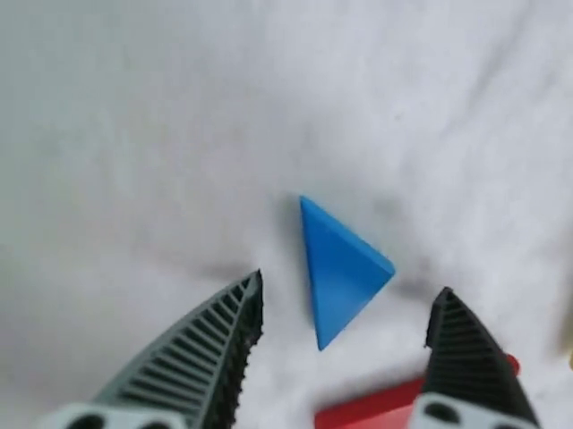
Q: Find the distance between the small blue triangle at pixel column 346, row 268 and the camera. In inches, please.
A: ~4.3 in
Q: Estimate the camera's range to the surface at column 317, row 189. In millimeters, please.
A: ~109 mm
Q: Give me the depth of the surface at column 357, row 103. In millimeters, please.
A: ~101 mm
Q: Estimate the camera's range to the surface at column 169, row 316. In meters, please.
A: ~0.123 m
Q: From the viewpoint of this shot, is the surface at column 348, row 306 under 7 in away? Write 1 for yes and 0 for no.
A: 1
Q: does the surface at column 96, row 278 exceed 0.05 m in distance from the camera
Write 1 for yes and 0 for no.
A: 1
